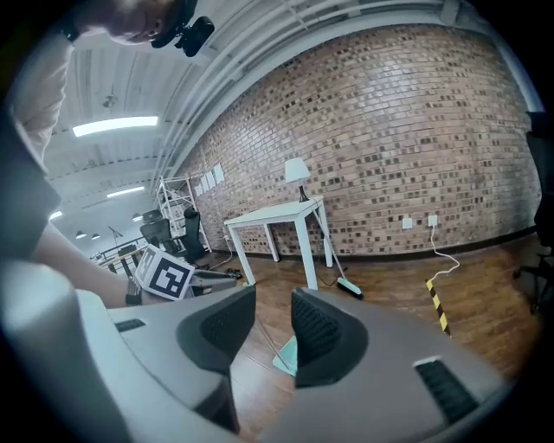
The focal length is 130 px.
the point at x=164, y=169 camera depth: 281 cm.
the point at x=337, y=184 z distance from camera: 111 cm.
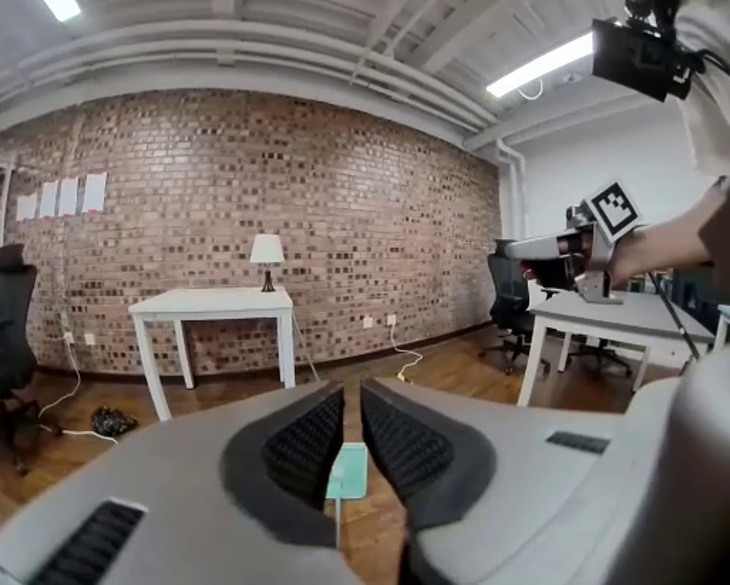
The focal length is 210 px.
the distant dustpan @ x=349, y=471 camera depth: 75 cm.
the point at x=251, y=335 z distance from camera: 145 cm.
